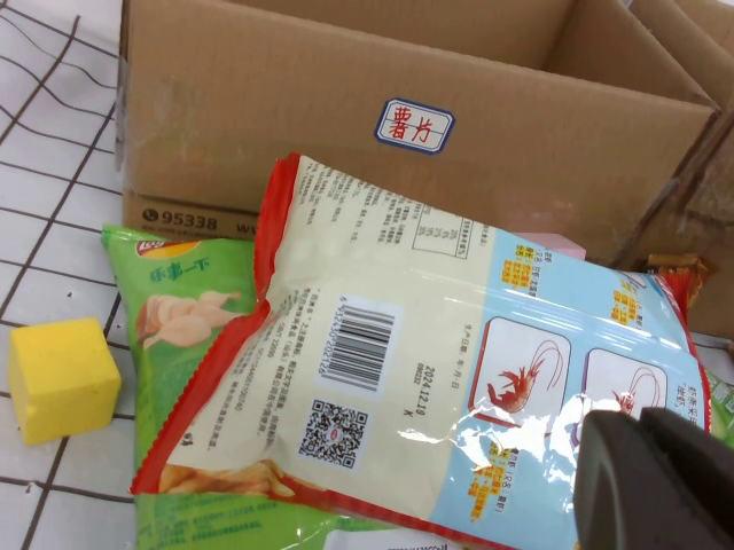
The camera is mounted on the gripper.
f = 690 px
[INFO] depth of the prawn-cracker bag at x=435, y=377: 8.9 inches
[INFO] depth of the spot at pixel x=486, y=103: 13.4 inches
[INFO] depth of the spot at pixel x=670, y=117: 14.6 inches
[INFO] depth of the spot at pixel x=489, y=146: 14.2 inches
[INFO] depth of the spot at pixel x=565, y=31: 22.8 inches
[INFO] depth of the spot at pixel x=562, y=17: 22.6 inches
